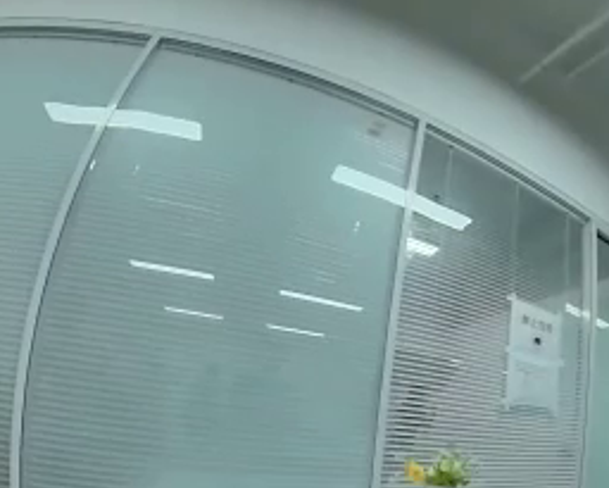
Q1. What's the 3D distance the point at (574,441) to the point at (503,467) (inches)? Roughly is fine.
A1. Roughly 18 in.

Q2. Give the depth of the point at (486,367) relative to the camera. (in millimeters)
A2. Looks like 1156 mm.

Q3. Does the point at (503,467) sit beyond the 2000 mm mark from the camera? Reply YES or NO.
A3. NO.

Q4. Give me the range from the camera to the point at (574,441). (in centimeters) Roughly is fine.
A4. The camera is 109 cm from the point at (574,441).

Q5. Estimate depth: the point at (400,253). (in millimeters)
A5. Depth: 1263 mm.

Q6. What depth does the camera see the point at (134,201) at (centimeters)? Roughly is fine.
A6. 118 cm or so.

